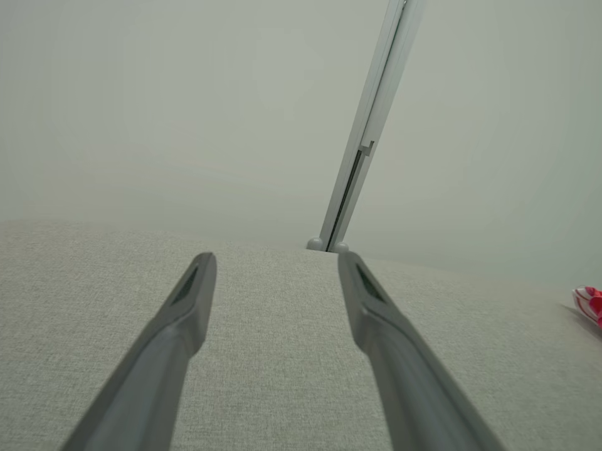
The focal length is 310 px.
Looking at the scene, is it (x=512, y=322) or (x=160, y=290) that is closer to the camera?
(x=160, y=290)

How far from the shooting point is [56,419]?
16.2 centimetres

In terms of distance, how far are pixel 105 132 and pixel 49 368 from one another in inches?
22.65

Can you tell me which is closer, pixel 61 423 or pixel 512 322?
pixel 61 423

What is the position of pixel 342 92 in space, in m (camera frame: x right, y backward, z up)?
(0.088, -0.668, 0.284)

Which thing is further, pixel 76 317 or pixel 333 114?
pixel 333 114

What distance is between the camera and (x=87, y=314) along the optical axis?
0.239m

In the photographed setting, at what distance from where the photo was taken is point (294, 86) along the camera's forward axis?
64.8 cm

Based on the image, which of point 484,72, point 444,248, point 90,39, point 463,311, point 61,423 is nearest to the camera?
point 61,423

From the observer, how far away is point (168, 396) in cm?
6.3

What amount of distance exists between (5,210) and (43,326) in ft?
2.161

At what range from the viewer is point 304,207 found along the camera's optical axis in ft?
2.488

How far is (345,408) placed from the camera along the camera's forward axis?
216 mm

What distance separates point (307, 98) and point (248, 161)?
0.608 ft

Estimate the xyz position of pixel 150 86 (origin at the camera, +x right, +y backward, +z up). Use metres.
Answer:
(-0.302, -0.603, 0.280)

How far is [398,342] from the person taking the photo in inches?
2.76

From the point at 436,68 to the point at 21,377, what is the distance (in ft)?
2.652

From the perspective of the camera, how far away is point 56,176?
640 millimetres

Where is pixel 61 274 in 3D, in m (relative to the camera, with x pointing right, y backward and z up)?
(-0.235, -0.279, -0.047)

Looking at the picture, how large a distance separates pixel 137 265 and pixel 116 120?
0.450 m

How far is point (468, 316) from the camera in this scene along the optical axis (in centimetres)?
38.3

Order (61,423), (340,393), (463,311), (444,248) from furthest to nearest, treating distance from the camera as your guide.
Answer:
(444,248)
(463,311)
(340,393)
(61,423)

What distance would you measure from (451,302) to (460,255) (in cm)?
53.8
